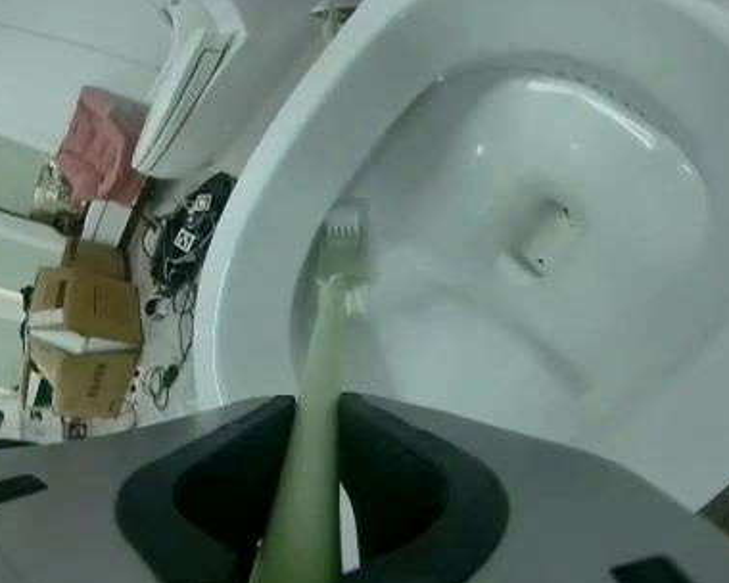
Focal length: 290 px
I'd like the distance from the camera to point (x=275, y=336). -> Approximately 0.251m.
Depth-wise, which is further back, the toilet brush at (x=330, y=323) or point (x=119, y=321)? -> Point (x=119, y=321).
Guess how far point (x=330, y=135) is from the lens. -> Approximately 0.221m.
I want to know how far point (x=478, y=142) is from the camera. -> Approximately 0.284m.
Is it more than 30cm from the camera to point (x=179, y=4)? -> Yes.
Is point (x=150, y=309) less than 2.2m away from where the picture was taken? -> Yes.
